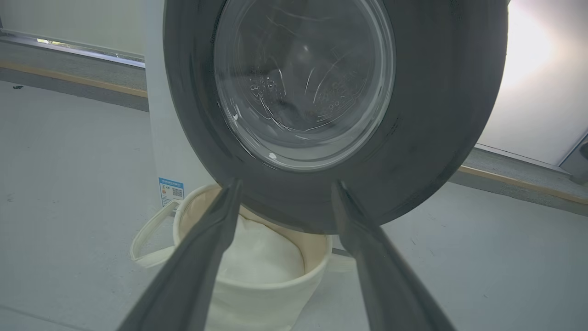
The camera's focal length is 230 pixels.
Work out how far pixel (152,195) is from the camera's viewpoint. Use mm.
735 mm
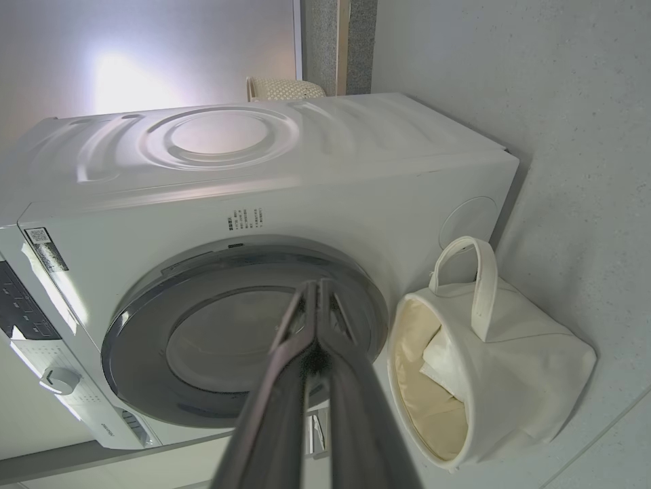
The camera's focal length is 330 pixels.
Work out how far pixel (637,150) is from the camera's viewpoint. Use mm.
397 mm
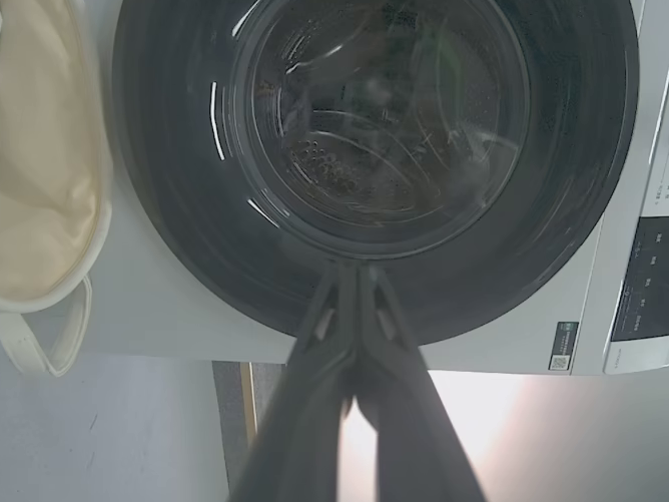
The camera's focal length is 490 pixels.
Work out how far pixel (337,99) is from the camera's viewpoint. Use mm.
494 mm
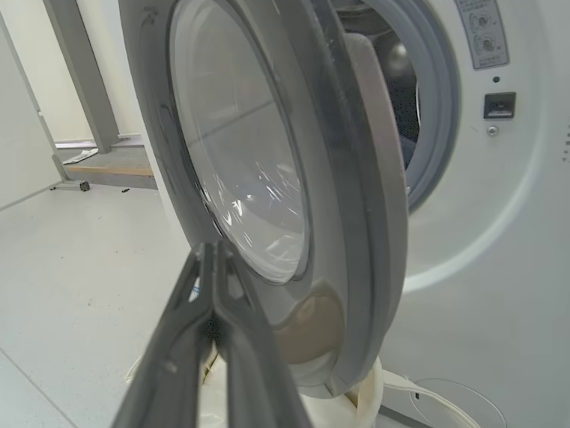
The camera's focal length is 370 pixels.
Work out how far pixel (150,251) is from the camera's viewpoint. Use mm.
1192 mm
